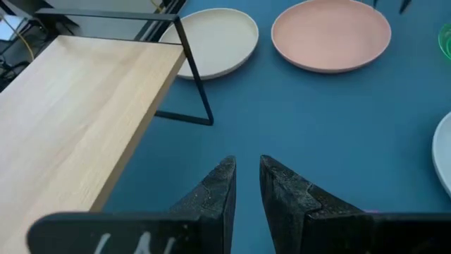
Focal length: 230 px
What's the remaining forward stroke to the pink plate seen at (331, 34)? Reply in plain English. The gripper's remaining advance to be level with the pink plate seen at (331, 34) is 35.9 cm.
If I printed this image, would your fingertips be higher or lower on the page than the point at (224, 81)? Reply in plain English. In the image, the fingertips appear lower than the point at (224, 81).
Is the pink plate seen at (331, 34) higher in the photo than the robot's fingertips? Yes.
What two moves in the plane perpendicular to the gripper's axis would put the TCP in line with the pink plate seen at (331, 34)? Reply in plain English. The in-plane displacement from the gripper axis to the pink plate seen at (331, 34) amounts to 18.1 cm to the right and 7.8 cm up.
